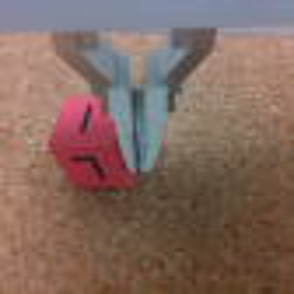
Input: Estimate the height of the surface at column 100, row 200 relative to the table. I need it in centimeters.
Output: Its height is 0.0 centimetres.
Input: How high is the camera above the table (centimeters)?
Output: The camera is at 17.2 centimetres.
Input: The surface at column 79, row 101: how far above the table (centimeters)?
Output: It's 4.3 centimetres up.
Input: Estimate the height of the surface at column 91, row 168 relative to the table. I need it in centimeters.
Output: It's 2.6 centimetres up.
